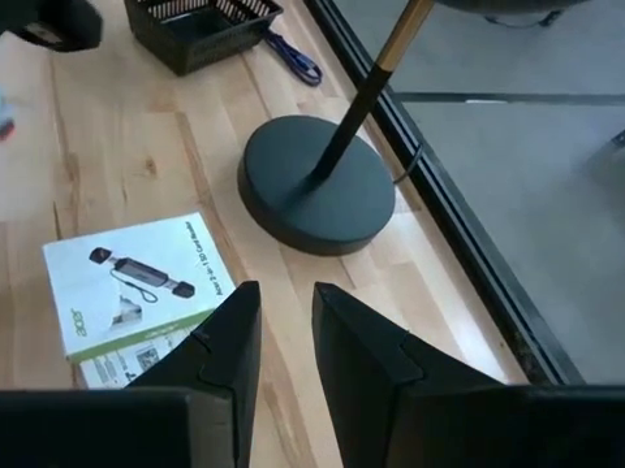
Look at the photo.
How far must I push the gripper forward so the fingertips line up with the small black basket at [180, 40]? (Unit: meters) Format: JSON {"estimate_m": 0.364}
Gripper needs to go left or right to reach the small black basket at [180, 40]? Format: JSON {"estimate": "left"}
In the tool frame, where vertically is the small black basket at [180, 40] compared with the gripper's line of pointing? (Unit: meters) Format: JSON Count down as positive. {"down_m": -0.086}
